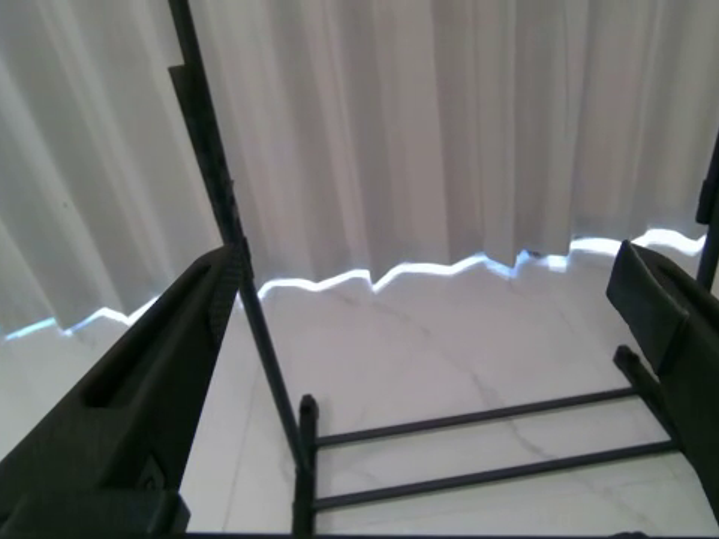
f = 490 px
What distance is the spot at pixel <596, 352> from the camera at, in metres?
1.114 metres or so.
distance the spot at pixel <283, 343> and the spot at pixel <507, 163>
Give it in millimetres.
Approximately 740 millimetres.
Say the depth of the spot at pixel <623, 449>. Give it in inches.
34.4 inches or so.
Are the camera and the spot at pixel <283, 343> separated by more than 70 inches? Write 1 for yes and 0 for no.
0
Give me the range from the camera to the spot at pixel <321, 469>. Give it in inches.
The spot at pixel <321, 469> sits about 37.2 inches away.
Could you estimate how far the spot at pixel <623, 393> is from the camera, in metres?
I'd say 0.989 metres.
